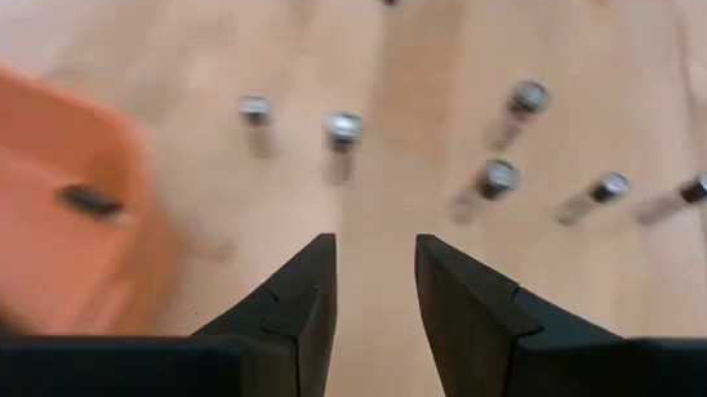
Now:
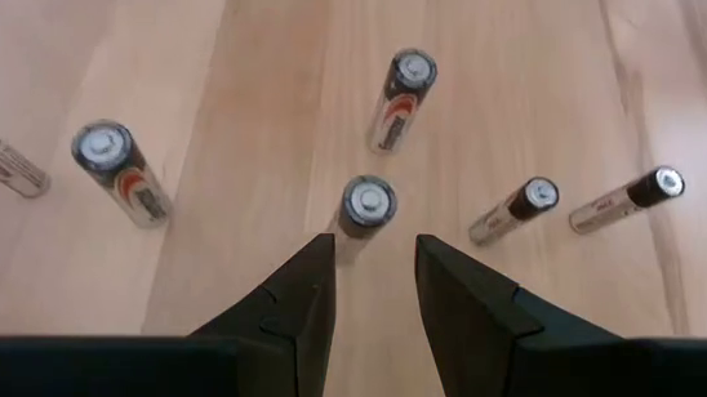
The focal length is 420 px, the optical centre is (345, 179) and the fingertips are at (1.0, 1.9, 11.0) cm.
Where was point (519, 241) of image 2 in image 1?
[594, 223]
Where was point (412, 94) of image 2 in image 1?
[528, 113]
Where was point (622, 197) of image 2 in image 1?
[677, 194]
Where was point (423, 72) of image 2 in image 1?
[539, 98]
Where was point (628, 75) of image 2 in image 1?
[698, 107]
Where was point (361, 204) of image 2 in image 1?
[494, 175]
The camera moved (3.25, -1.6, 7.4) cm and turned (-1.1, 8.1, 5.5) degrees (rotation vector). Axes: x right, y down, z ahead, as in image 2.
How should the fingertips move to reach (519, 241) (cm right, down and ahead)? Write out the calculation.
In image 1: (594, 223)
Lens distortion: small
With the camera's turn undone = (594, 223) rotated by (1.1, -8.1, -5.5) degrees = (522, 192)
Parallax in y = 192 - 241 = -49 px
Pixels from centre = 192 - 179 = 13 px
Depth = (focal length * move down - pixels from centre * move ahead) / parallax = (420 * (-1.6) - 13 * 7.4) / (-49) = (-672 - 96.2) / (-49) = -768.2 / (-49) = 15.7 cm
Right of the camera = (x - centre x) * depth / focal length = (519 - 345) * 15.7 / 420 = 6.5 cm
Down from the camera = (y - centre y) * depth / focal length = (241 - 179) * 15.7 / 420 = 2.3 cm
Offset = (right, down, depth) - fingertips = (6.5, 2.3, 15.7) - (1.0, 1.9, 11.0) = (5.5, 0.4, 4.7) cm
Between the fingers? no
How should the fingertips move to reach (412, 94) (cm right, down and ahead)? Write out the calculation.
In image 1: (528, 113)
Lens distortion: small
With the camera's turn undone = (528, 113) rotated by (1.1, -8.1, -5.5) degrees = (455, 94)
Parallax in x = 455 - 412 = 43 px
Pixels from centre = 455 - 345 = 110 px
Depth = (focal length * move right - pixels from centre * move ahead) / parallax = (420 * 3.25 - 110 * 7.4) / 43 = (1365 - 814) / 43 = 551 / 43 = 12.8 cm
Right of the camera = (x - centre x) * depth / focal length = (412 - 345) * 12.8 / 420 = 2.0 cm
Down from the camera = (y - centre y) * depth / focal length = (94 - 179) * 12.8 / 420 = -2.6 cm
Offset = (right, down, depth) - fingertips = (2.0, -2.6, 12.8) - (1.0, 1.9, 11.0) = (1.0, -4.5, 1.8) cm
Between the fingers? no
